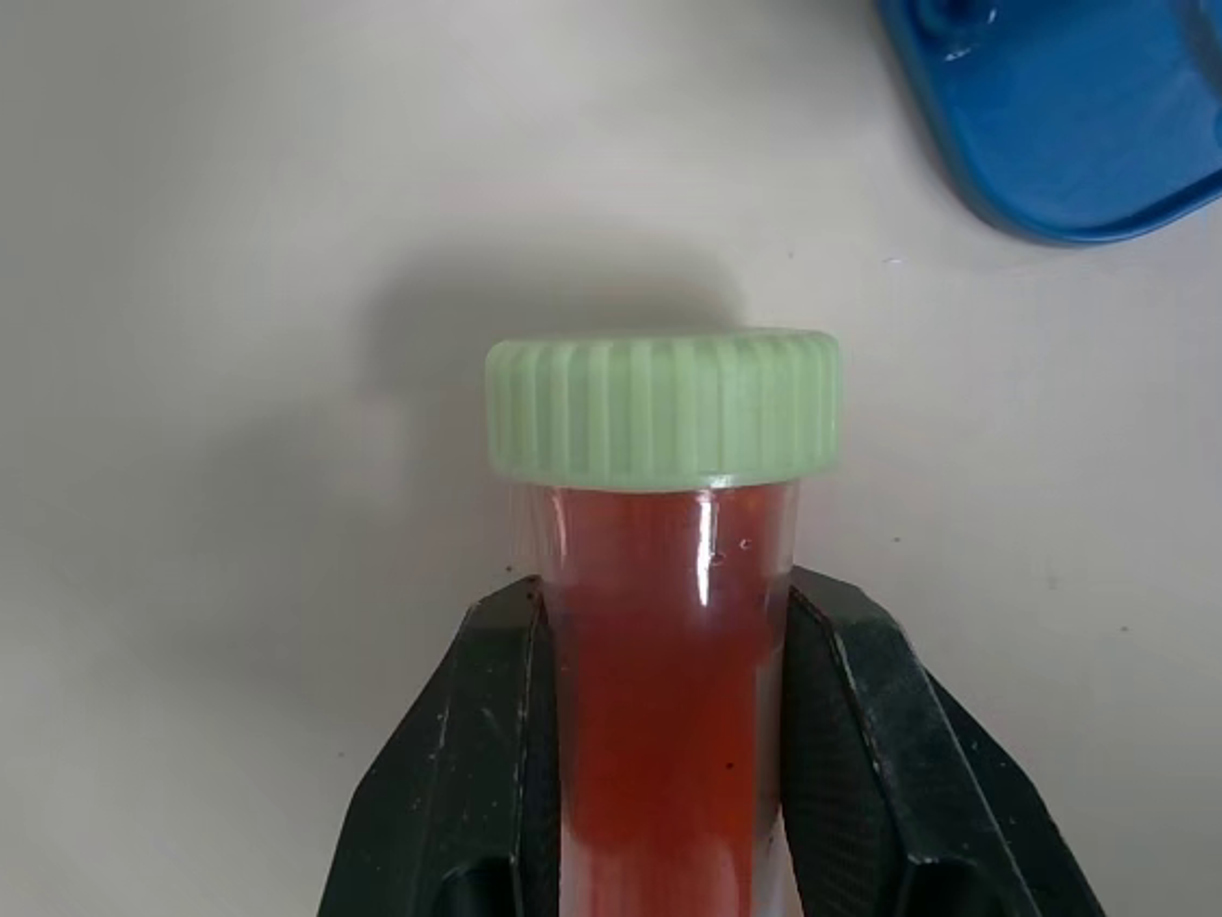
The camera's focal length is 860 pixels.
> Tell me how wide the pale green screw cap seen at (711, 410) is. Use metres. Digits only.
0.013
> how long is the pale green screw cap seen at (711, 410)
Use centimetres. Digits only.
3.2
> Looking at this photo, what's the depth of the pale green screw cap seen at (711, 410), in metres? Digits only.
0.072
